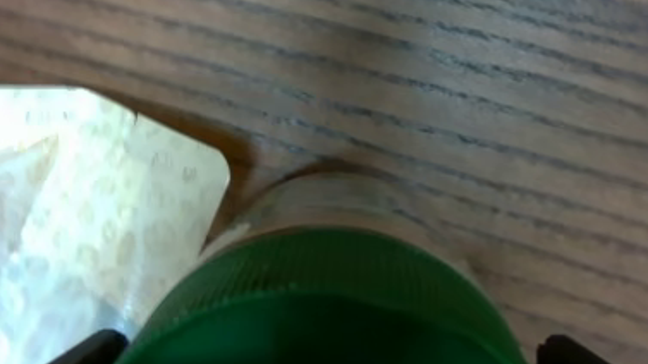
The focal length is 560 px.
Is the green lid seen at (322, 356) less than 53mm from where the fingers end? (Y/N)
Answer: Y
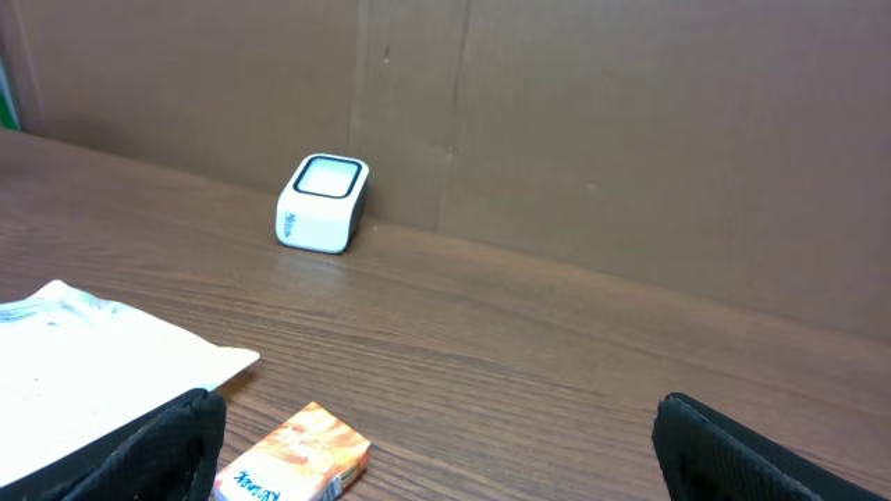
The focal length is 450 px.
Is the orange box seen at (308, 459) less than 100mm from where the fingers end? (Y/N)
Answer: N
